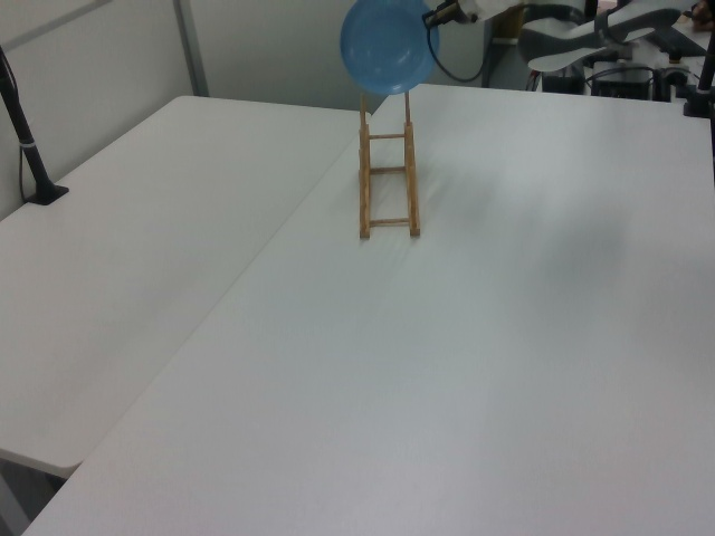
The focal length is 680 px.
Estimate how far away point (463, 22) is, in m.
1.221
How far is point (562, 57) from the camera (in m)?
1.089
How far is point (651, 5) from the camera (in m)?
0.958
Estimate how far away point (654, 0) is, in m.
0.954
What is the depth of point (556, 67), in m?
1.120
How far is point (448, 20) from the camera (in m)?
1.262
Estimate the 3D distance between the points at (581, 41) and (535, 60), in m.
0.083
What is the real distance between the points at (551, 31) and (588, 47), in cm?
6.4
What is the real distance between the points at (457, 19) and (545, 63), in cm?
20.1
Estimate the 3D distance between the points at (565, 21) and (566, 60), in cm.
6.0
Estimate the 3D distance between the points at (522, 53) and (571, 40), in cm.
8.7
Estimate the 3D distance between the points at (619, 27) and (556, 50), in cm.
10.5
